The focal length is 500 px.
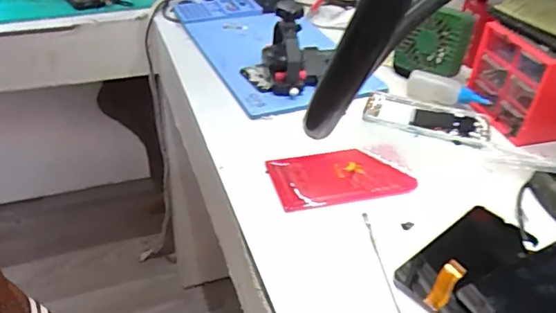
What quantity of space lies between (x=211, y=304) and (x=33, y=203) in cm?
59.1

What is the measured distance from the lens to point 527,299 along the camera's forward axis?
43.5 cm

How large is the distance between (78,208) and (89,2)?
77.6 centimetres

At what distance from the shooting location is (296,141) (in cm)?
63.6

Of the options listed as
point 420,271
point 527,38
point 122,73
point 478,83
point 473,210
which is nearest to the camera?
point 420,271

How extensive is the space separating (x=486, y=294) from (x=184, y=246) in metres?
0.926

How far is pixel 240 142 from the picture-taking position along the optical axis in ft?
2.181

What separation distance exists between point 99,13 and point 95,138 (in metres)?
0.630

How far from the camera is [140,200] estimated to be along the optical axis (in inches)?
55.85

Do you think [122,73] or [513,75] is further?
[122,73]

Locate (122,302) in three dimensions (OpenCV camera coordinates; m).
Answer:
(-0.416, 0.390, 1.329)

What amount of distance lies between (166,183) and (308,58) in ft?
1.807

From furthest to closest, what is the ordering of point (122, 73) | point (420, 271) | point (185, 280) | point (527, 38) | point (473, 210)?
point (185, 280)
point (122, 73)
point (527, 38)
point (473, 210)
point (420, 271)

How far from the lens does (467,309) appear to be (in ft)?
1.404

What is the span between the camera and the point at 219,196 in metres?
0.559

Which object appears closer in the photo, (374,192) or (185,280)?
(374,192)

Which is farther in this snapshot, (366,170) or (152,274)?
(152,274)

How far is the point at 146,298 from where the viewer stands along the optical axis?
132.8 cm

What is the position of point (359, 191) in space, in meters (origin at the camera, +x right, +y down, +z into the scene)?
(0.091, 0.039, 0.551)

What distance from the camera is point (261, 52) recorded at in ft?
2.319

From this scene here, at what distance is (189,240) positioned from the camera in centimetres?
120.4

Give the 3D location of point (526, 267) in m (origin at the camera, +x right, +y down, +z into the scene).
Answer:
(0.230, 0.103, 0.460)

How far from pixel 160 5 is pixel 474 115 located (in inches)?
20.30
